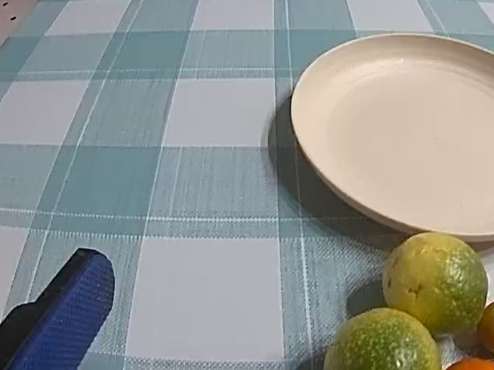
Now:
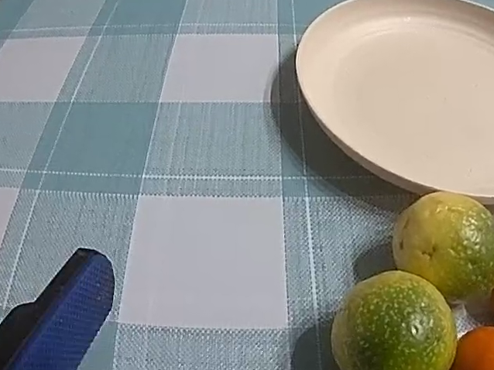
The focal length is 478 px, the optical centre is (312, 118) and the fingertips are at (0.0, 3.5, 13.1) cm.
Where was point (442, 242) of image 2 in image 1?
[427, 281]
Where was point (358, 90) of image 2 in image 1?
[351, 133]
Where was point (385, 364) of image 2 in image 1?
out of view
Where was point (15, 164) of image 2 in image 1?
[23, 205]
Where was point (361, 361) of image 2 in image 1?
out of view
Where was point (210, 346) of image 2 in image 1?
out of view
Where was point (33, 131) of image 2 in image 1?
[41, 173]
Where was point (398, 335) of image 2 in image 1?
[384, 368]
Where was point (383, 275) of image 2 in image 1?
[372, 312]
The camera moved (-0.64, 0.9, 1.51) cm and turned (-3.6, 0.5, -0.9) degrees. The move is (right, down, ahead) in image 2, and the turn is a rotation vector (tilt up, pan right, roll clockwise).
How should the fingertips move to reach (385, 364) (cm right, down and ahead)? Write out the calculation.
Same point in image 1: out of view, so can't triangulate
Depth ≈ 16.8 cm
Right of the camera ≈ 2.9 cm
Down from the camera ≈ 9.7 cm
Offset = (right, down, depth) − fingertips = (2.9, 9.7, 16.8) − (0.0, 3.5, 13.1) = (2.9, 6.2, 3.7) cm
If I closed now, would that point be between the fingertips? no
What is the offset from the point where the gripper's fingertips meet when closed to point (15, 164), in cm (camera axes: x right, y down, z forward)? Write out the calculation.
Same point in image 1: (23, 205)
Lens distortion: too large to triangulate
Depth ≈ 27.2 cm
Right of the camera ≈ -19.8 cm
Down from the camera ≈ 3.1 cm
Offset = (right, down, depth) − fingertips = (-19.8, 3.1, 27.2) − (0.0, 3.5, 13.1) = (-19.8, -0.4, 14.1) cm
If I closed now, would that point be between the fingertips? no
